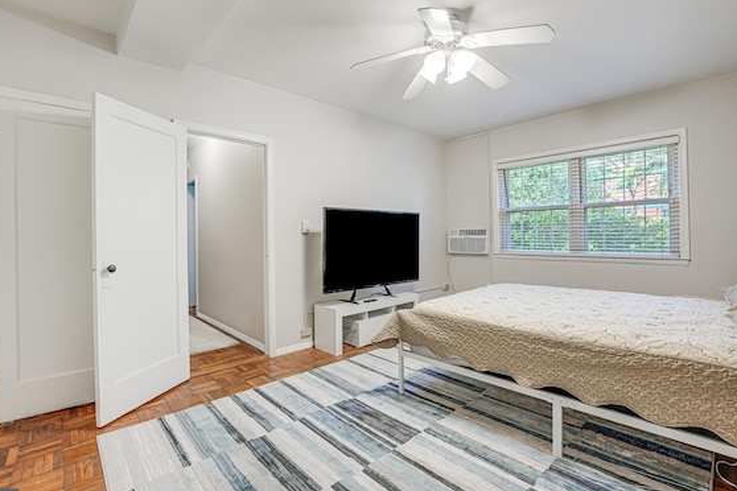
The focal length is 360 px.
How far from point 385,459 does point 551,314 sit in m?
1.24

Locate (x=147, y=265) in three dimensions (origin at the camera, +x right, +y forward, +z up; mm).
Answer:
(-1497, 2336, -136)

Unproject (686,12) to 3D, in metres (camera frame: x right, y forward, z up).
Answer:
(1.90, 2.22, 1.41)

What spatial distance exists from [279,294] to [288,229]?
0.63m

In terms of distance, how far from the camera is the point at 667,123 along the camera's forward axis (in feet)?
11.4

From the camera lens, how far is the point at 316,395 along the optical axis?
248cm

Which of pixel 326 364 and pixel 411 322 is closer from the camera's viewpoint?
pixel 411 322

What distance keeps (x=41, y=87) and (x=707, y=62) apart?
4790mm

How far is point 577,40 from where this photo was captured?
2.51 m

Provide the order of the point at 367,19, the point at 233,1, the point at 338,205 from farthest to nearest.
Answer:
the point at 338,205
the point at 367,19
the point at 233,1

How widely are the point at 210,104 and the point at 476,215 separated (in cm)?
352

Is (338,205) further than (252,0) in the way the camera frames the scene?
Yes

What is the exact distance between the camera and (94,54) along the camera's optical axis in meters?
2.23

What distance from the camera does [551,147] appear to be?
420cm

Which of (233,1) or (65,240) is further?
(65,240)

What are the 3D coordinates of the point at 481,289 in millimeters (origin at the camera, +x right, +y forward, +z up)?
(961, 3140, -376)

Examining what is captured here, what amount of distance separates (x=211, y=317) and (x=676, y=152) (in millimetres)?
5353

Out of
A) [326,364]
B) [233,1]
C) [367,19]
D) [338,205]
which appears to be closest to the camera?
[233,1]

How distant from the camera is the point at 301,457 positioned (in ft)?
5.86

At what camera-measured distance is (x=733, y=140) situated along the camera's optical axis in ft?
10.5

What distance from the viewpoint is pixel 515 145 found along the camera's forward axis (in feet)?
14.7

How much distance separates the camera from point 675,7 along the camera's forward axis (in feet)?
7.11

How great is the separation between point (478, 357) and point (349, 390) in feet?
3.19
